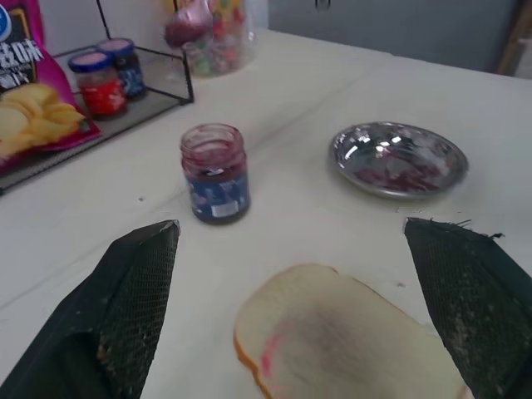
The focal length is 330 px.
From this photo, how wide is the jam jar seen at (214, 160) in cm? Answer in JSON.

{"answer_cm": 5.2}

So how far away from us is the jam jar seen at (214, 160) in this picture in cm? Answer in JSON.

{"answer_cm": 27.0}

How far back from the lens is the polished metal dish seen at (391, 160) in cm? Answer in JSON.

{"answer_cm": 36.4}

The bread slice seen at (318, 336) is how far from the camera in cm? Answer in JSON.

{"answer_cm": 21.8}

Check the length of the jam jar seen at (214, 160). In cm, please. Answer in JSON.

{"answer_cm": 9.0}

